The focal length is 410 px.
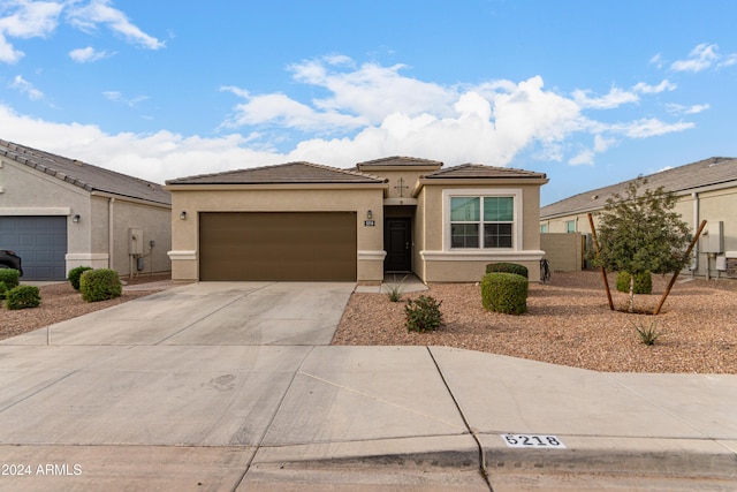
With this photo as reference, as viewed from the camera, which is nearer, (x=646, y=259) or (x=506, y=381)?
(x=506, y=381)

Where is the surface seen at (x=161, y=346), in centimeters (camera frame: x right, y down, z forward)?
(-327, 158, 652)

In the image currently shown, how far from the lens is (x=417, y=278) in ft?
50.6

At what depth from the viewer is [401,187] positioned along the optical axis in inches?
736

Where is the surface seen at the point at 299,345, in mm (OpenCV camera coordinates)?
(-1085, 1568, 6523)

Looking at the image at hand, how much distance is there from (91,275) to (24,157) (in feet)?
29.1

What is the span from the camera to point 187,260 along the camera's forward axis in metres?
13.7

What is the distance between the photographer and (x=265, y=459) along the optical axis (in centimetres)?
334

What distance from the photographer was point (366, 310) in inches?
355

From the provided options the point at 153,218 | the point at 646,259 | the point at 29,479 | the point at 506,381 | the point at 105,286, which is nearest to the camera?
the point at 29,479

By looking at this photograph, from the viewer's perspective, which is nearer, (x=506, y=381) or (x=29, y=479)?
(x=29, y=479)

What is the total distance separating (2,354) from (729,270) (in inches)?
782

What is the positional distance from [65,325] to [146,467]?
20.2 feet

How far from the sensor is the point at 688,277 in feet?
52.5

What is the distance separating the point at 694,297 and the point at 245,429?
466 inches

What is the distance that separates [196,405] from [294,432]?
1274mm

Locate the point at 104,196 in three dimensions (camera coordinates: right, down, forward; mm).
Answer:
(-9729, -1823, 15164)

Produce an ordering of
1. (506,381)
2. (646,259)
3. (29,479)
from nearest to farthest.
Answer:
(29,479) < (506,381) < (646,259)

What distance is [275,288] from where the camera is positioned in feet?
40.2

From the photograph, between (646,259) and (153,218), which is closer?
(646,259)

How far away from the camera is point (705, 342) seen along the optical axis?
6.39 metres

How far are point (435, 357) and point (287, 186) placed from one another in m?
9.25

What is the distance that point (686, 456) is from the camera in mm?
3311
